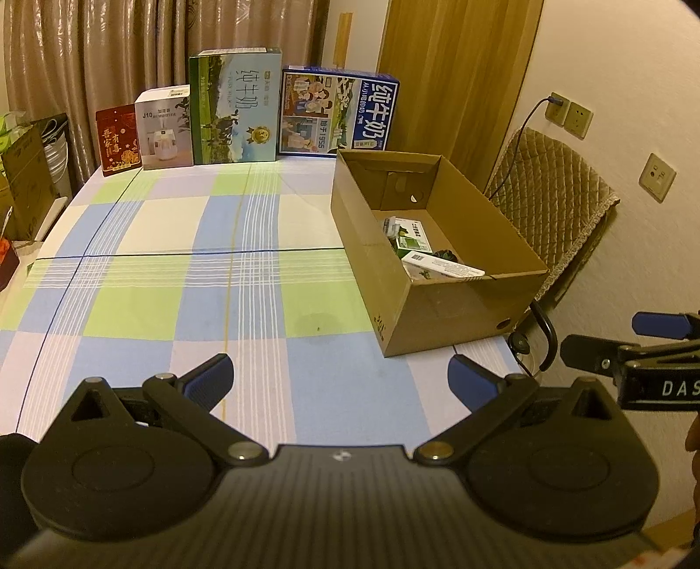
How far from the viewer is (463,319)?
385mm

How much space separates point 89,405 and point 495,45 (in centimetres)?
112.4

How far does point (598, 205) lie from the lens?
598 millimetres

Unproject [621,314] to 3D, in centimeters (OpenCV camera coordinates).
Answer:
(71.9, 9.3, 60.7)

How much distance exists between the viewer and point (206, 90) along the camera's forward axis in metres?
0.583

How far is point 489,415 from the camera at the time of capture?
72mm

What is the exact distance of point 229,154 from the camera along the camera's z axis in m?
0.713

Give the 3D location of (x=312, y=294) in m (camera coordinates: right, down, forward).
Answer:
(-0.043, 0.024, 0.470)

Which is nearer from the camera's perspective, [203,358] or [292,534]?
[292,534]

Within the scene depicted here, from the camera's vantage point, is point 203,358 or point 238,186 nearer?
point 203,358

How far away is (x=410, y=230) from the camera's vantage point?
0.550m

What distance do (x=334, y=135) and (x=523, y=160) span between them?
0.573 m

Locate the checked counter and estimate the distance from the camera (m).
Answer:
(183, 280), 0.454 m

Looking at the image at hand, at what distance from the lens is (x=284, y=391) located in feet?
1.156

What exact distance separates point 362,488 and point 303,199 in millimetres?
635

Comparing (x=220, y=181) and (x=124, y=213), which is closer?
(x=124, y=213)

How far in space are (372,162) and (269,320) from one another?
1.114ft

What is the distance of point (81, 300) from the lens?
386mm
